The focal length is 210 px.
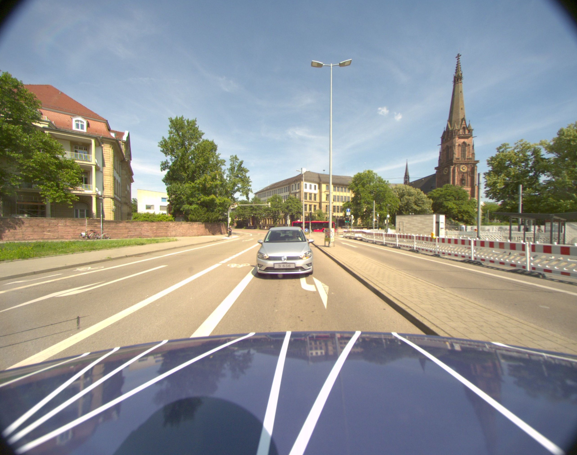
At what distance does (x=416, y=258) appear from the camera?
10.9m

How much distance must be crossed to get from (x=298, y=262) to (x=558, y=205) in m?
57.7

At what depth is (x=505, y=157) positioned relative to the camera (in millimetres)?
43722

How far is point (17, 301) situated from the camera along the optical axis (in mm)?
4972

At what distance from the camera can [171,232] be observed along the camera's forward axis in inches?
1151

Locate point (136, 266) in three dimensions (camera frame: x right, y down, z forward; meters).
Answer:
(-6.95, 1.78, 9.41)

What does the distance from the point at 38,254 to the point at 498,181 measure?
66186 millimetres

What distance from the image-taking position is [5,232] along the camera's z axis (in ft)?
62.7

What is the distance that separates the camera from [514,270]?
7356mm

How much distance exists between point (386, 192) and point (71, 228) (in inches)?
2716

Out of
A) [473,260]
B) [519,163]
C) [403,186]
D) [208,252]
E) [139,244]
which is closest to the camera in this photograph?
[473,260]

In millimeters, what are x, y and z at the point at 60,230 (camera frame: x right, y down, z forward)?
(-23375, 345, 21104)

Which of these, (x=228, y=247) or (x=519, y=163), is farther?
(x=519, y=163)

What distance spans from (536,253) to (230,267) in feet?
35.3

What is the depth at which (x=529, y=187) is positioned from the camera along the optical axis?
136 ft

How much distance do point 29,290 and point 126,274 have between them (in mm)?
2269

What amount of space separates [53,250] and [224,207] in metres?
24.1

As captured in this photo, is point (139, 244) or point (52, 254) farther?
point (139, 244)

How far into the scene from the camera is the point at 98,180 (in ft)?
106

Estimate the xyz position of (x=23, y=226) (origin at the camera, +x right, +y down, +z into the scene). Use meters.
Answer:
(-25.29, -0.11, 19.68)

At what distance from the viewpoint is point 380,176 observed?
68.5 m

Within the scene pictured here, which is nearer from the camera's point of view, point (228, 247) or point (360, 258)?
point (360, 258)

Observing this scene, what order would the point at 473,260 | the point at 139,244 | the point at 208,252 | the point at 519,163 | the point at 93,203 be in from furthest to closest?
1. the point at 519,163
2. the point at 93,203
3. the point at 139,244
4. the point at 208,252
5. the point at 473,260
